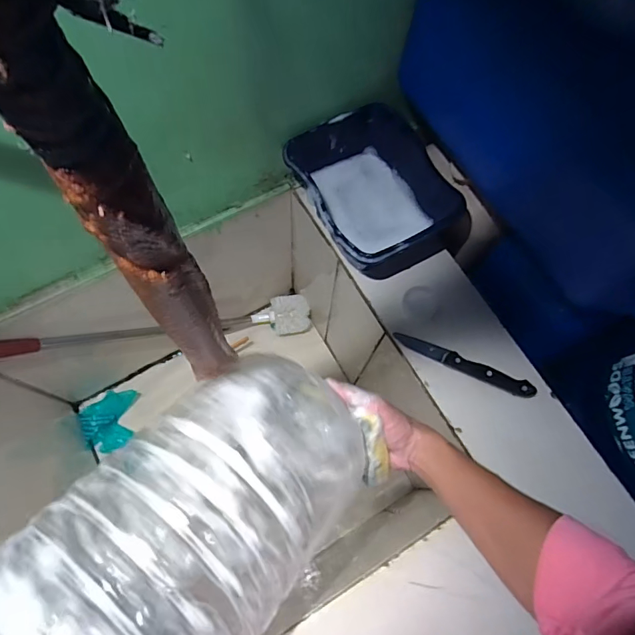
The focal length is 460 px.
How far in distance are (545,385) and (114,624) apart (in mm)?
503

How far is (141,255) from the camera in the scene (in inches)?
8.41

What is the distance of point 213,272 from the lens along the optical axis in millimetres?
951

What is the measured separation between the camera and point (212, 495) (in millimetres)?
338

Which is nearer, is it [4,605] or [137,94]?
[4,605]

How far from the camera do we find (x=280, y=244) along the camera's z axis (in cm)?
95.3

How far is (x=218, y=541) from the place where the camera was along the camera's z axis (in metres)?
0.326

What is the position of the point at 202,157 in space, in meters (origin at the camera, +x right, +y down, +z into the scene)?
(-0.137, -0.189, 0.540)

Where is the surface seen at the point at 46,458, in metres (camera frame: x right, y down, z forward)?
(-0.450, 0.235, 0.758)

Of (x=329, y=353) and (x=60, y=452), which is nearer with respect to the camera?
(x=60, y=452)

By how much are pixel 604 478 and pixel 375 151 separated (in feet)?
1.660

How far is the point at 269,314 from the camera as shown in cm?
91.6

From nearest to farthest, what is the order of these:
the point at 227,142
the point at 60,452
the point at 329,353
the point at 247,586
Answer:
the point at 247,586
the point at 227,142
the point at 60,452
the point at 329,353

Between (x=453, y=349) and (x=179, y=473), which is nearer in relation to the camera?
(x=179, y=473)

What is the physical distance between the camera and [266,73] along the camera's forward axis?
49.8cm

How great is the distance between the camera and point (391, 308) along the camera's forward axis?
59.2 cm

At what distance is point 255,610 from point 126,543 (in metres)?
0.110

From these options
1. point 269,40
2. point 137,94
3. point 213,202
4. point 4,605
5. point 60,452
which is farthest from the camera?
point 60,452

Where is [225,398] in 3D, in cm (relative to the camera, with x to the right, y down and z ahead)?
(-8.0, 7.1, 39.8)

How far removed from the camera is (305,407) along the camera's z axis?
1.631 feet

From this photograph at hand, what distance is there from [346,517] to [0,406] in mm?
569

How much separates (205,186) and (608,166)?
0.440 meters
